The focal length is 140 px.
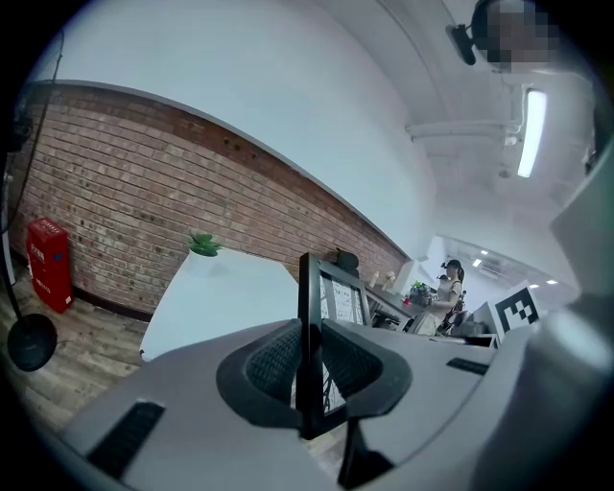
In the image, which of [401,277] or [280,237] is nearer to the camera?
[280,237]

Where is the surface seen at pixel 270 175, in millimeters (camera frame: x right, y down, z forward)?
(-269, -497, 921)

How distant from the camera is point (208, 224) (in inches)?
31.82

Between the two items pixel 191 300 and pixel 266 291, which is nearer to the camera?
pixel 191 300

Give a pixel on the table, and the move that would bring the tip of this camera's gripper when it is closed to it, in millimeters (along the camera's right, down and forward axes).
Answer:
[222, 297], offset (-304, 119, 327)

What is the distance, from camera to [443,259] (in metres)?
3.171

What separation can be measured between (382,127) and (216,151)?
1.502m

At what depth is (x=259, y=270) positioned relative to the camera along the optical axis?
31.52 inches

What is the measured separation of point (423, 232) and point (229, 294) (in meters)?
3.158

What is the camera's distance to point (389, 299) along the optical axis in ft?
4.797

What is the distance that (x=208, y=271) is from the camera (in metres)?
0.489

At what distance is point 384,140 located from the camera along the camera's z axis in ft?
3.894

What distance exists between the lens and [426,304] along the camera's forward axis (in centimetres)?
149.2

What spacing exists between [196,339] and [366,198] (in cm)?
146.6

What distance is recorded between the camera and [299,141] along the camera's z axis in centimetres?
81.6

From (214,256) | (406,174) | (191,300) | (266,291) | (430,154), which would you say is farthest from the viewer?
(430,154)

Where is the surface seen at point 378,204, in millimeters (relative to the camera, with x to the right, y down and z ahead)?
(720, -442, 1397)

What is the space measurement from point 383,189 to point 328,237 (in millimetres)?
787
